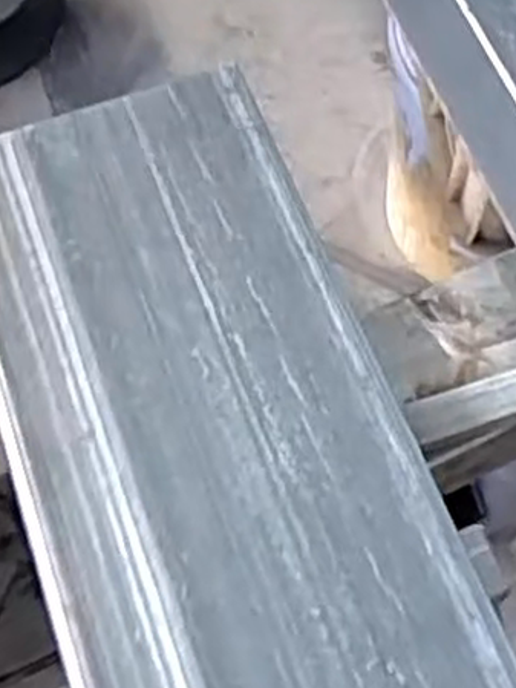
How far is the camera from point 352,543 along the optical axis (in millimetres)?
410

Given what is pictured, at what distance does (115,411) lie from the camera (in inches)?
17.13

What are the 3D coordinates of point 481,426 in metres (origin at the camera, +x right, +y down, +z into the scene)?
(0.098, 0.036, 0.471)

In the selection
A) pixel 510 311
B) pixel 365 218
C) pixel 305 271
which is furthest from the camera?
pixel 365 218

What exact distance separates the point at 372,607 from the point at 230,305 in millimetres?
134

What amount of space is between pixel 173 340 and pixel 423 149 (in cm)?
64.2

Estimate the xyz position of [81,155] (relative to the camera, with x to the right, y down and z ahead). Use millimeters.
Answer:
(-79, -85, 486)

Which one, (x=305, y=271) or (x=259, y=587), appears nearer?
(x=259, y=587)

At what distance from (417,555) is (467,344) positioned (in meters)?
0.130

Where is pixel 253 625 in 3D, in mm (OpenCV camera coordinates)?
(-1, 100, 401)

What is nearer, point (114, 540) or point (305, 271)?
point (114, 540)

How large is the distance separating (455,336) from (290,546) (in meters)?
0.146

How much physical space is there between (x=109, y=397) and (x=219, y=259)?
75 mm

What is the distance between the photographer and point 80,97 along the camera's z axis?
4.423ft

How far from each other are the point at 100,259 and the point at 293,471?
0.124 meters

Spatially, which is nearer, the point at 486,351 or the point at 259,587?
the point at 259,587

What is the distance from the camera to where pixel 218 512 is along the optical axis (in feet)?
1.371

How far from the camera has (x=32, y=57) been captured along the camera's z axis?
4.473ft

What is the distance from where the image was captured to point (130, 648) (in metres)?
0.399

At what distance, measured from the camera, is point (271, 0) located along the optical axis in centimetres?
140.2

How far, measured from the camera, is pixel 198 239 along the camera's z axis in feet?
1.529

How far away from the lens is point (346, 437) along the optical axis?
42.7 centimetres

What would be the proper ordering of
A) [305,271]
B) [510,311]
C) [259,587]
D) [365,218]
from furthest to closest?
[365,218], [510,311], [305,271], [259,587]
